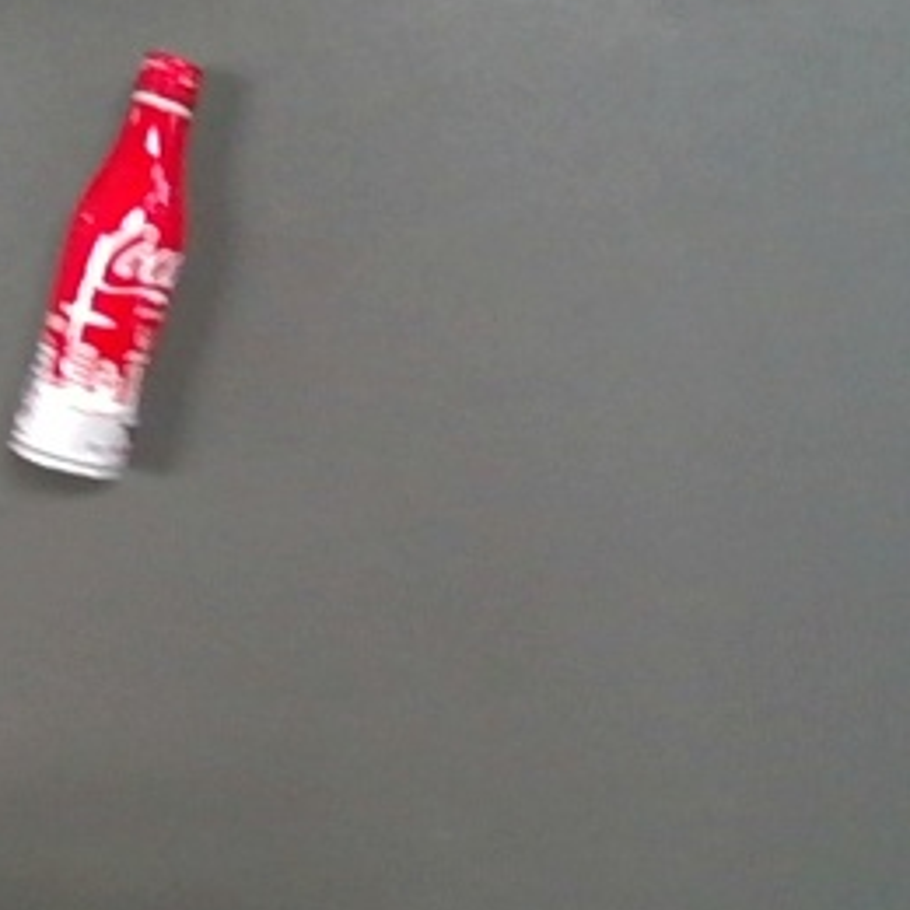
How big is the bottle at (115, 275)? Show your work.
Real size: about 18.8 cm
Edge pixels: (62, 472), (175, 56)
Size in pixels = sqrt((175 - 62)^2 + (472 - 56)^2) = 431 px
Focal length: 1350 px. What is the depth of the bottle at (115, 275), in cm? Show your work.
Distance from the camera = focal length * real size / size in pixels = 1350 * 18.8 / 431 = 58.9 cm
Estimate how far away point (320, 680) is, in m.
0.662
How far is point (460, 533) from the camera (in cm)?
64.7
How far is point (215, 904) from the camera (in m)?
0.684
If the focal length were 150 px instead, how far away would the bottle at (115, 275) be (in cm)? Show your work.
Distance from the camera = focal length * real size / size in pixels = 150 * 18.8 / 431 = 6.5 cm
